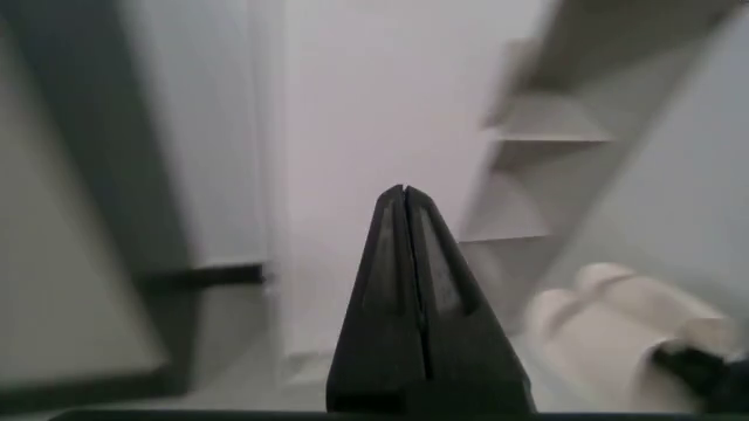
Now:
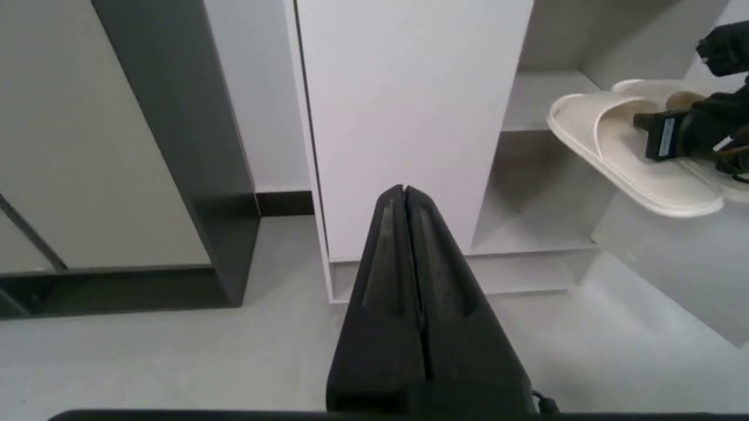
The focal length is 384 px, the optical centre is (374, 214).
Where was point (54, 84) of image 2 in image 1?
[29, 294]
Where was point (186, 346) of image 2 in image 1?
out of view
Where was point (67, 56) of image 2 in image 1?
[47, 273]
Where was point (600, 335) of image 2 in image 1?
out of view
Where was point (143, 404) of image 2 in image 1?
out of view
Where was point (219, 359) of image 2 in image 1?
out of view
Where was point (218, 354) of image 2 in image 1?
out of view
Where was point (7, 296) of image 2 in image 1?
out of view
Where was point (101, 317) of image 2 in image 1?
out of view
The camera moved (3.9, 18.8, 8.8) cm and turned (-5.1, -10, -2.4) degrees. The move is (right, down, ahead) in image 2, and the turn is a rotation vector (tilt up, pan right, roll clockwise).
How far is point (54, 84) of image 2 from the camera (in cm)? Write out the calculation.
Match in image 1: (29, 294)
Lens distortion: small
With the camera's turn undone = (29, 294) rotated by (5.1, 10, 2.4) degrees = (136, 240)
Disparity in y = 240 - 84 = 156 px
Pixels from centre = 240 - 214 = 26 px
Depth = (focal length × move down - pixels from centre × move ahead) / disparity = (384 × 18.8 - 26 × 8.8) / 156 = (7219.2 - 228.8) / 156 = 6990.4 / 156 = 44.8 cm
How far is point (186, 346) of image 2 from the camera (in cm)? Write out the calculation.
Match in image 1: out of view, so can't triangulate
Estimated depth ≈ 70.4 cm
